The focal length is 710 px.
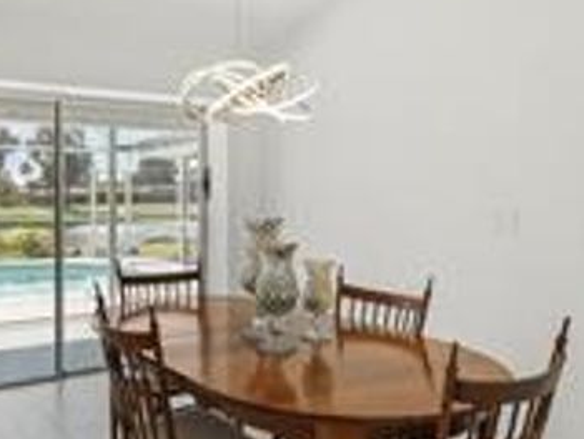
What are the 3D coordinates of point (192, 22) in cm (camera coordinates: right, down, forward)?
(-67, -130, 478)

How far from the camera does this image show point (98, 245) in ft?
17.9

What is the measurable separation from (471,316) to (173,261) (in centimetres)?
269

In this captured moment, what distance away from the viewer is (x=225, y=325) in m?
3.00

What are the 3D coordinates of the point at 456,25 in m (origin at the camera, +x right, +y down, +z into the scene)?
(0.87, -1.03, 4.04)

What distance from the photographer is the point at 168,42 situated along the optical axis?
488cm

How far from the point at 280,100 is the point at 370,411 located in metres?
1.64

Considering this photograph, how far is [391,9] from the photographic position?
4440mm

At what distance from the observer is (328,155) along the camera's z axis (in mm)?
4918

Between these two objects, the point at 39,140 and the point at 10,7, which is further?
the point at 39,140

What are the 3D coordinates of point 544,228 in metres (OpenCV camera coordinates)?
(1.21, 0.05, 3.59)

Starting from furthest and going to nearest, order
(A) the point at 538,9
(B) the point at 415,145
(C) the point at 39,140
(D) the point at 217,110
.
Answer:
1. (C) the point at 39,140
2. (B) the point at 415,145
3. (A) the point at 538,9
4. (D) the point at 217,110

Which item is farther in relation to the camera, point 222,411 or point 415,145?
point 415,145

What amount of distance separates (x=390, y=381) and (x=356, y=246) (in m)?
2.55

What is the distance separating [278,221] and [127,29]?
224 cm

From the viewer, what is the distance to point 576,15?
11.4ft

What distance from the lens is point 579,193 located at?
136 inches

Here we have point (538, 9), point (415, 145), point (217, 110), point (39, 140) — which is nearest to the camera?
point (217, 110)

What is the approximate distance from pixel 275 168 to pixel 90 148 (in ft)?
4.58

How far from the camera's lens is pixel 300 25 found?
16.8 ft

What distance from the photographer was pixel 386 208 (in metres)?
4.49

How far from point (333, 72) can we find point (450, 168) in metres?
1.23
